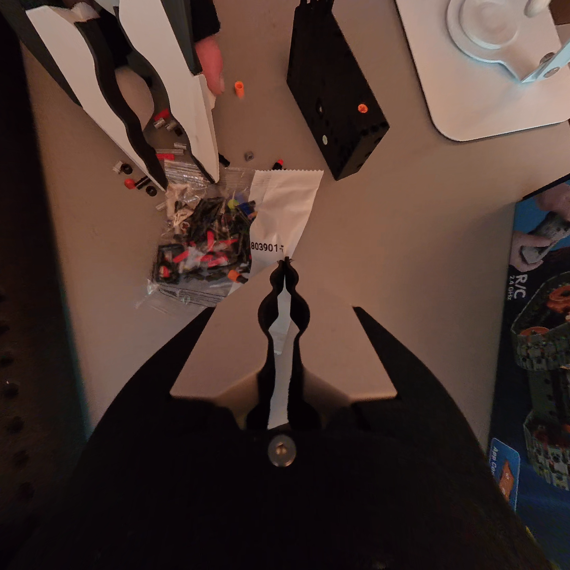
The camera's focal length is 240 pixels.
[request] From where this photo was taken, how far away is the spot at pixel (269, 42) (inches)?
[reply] 8.8 in
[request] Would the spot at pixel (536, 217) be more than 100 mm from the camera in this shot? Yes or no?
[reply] Yes
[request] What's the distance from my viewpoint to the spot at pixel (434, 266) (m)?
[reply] 0.221 m
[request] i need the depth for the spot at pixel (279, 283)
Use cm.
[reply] 12.4 cm
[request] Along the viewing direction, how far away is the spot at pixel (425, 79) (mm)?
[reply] 234 mm
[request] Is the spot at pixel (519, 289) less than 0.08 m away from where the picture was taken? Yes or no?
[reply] No
